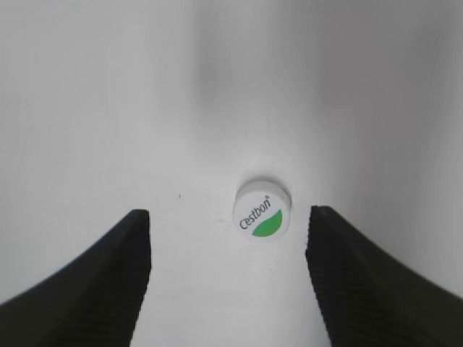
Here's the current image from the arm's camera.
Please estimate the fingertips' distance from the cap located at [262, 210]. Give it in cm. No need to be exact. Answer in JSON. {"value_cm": 7}
